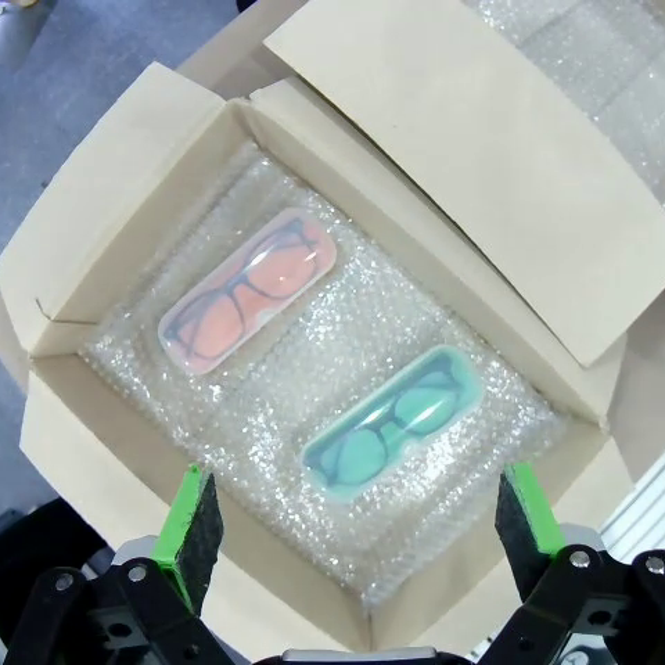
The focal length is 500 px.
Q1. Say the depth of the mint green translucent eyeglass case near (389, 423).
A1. 14.9 inches.

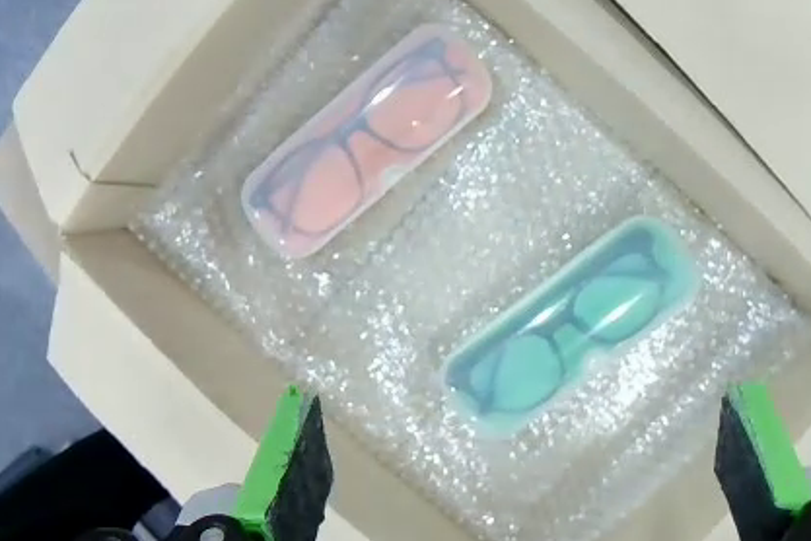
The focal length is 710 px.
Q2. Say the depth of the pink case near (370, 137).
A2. 16.6 inches.

